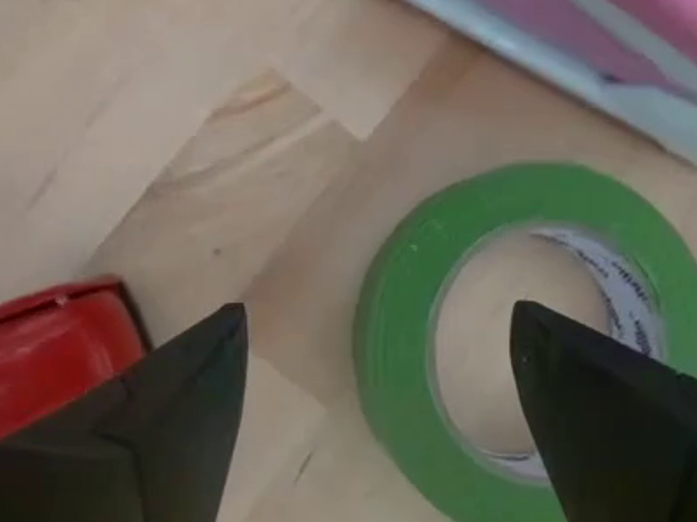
After turning the picture upside down, would the pink stapler near (638, 6) end up nearer the top edge than the green tape roll near (550, 197)? no
Does dragging the pink stapler near (638, 6) rightward take it away from the middle of the image? yes
In the camera view, which side of the pink stapler near (638, 6), left or right, faces toward the gripper? left
Suppose the robot wants the green tape roll near (550, 197) dead centre in its view. Should it rotate the camera left or right? right
